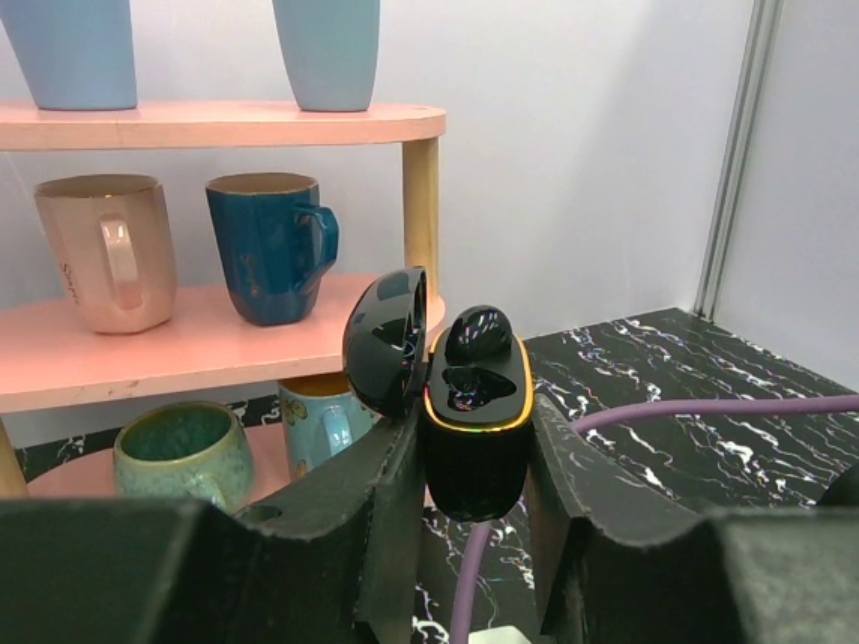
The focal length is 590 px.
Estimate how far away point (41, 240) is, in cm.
57.5
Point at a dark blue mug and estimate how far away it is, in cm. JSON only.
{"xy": [275, 231], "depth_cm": 43.2}
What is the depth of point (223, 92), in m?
0.594
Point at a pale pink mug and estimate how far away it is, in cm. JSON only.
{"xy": [105, 221], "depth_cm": 38.2}
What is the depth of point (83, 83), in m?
0.377
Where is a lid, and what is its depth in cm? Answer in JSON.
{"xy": [385, 332], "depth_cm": 11.1}
